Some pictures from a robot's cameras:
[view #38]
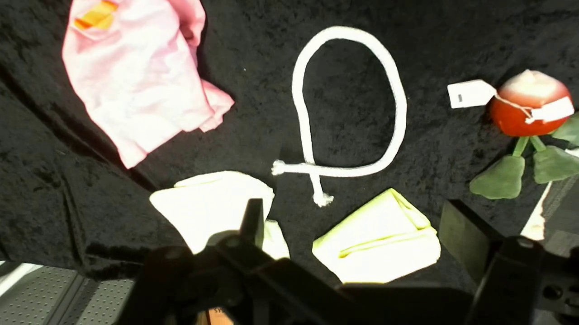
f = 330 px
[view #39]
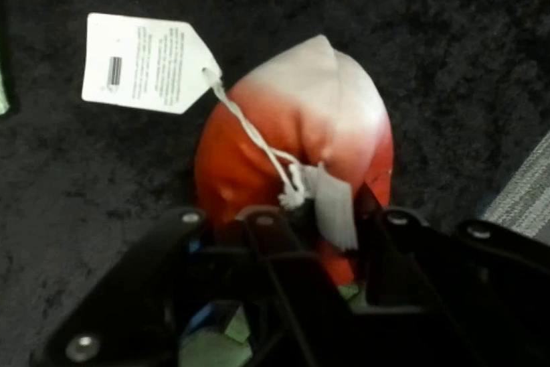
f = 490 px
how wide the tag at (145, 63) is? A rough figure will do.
about 3 cm
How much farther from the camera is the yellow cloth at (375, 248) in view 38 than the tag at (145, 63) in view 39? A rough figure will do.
35 cm
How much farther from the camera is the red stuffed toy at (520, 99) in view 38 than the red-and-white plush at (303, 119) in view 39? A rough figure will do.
23 cm
